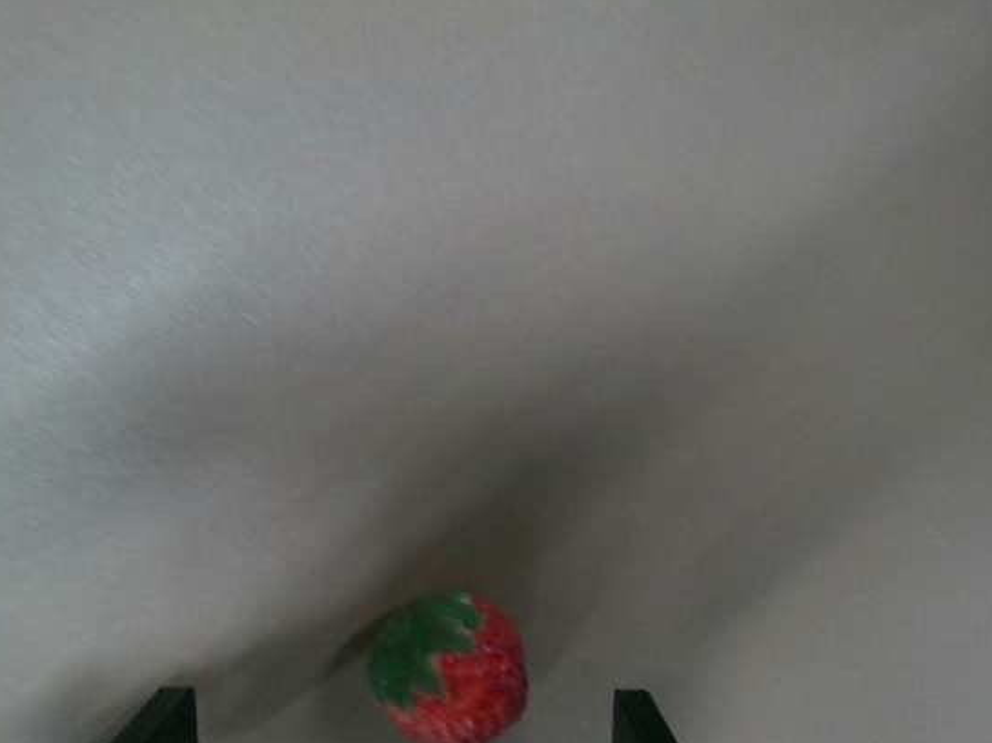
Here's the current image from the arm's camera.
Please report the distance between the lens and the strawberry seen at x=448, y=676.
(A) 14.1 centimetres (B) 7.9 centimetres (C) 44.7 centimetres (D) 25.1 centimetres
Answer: A
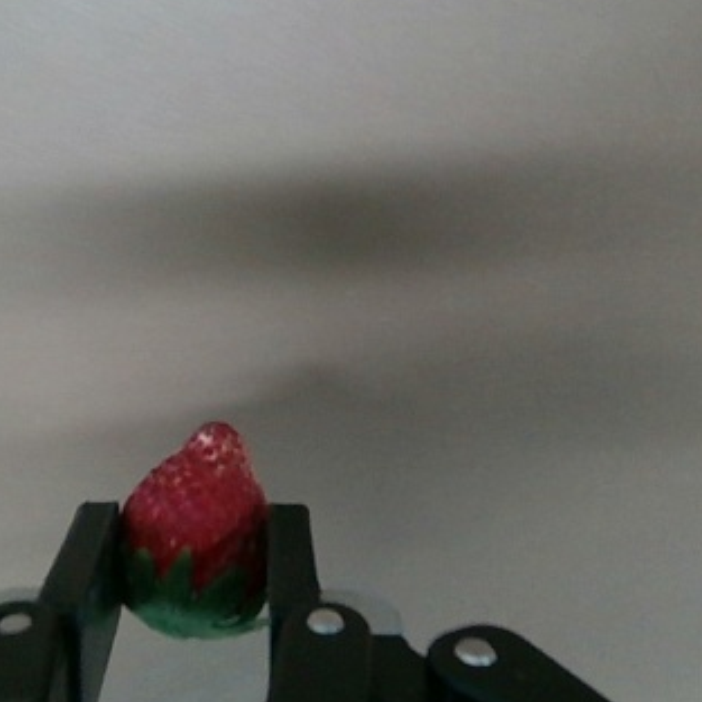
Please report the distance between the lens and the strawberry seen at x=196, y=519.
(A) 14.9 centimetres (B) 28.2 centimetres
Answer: A
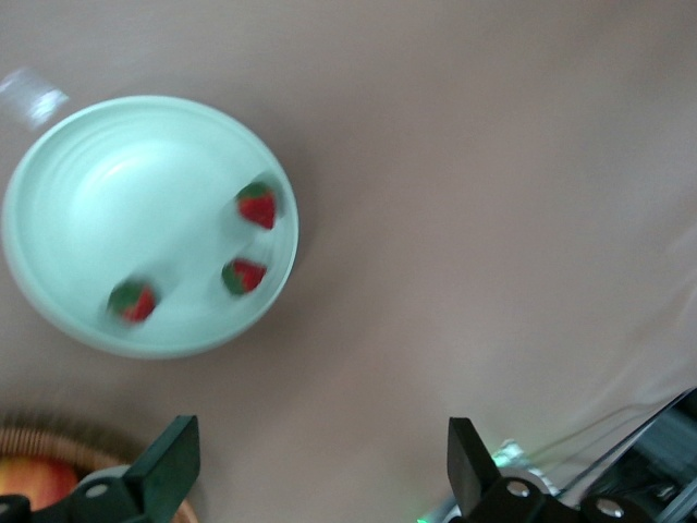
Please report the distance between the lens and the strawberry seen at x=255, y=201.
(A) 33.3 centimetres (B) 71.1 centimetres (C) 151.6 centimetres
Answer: A
